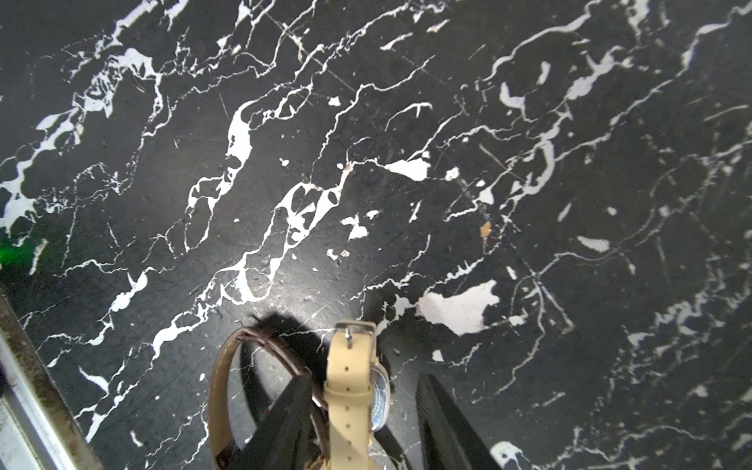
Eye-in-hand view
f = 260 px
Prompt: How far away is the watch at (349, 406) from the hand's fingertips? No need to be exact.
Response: Approximately 1 cm.

